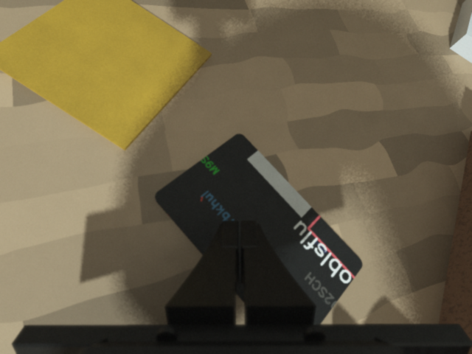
How much reach is still needed along the approach axis to get level with the tile @ <103, 63>? I need it in centimeters.
5.7 cm
How far is it, along the gripper's heading, from the fingertips to the spot at pixel <307, 46>? I need it in centimeters.
11.2 cm
Looking down the gripper's axis, how far ahead of the tips is the spot at pixel <443, 105>? I need it in centimeters.
10.9 cm
What advance is still needed to bring the fingertips level with the card? I need it in centimeters.
2.5 cm
State the lateral offset of the tile @ <103, 63> with respect to the gripper tips. I need it in centimeters.
left by 6.4 cm
